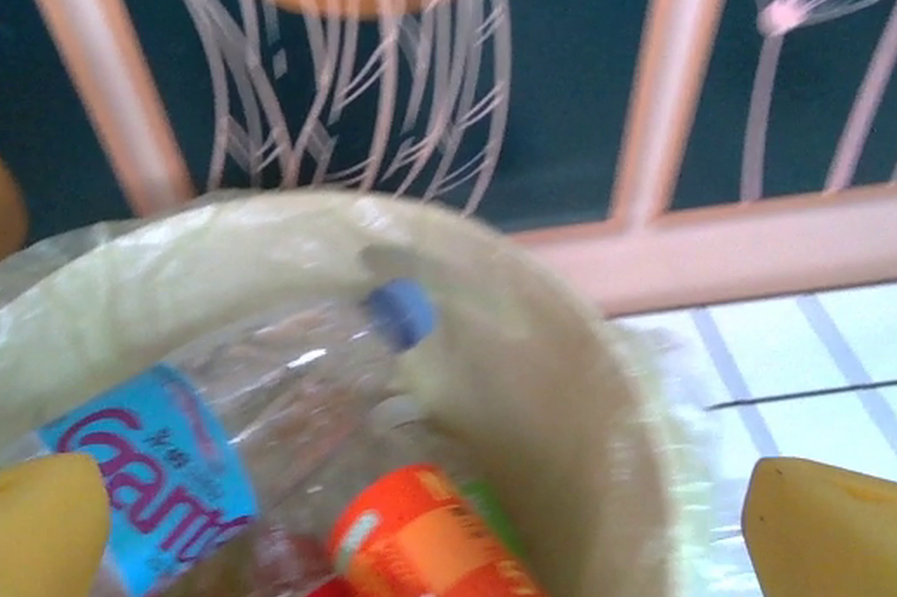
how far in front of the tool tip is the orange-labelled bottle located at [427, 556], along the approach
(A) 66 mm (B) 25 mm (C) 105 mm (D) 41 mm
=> C
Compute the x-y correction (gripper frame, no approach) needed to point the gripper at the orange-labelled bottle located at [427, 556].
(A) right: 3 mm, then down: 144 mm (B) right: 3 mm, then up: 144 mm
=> A
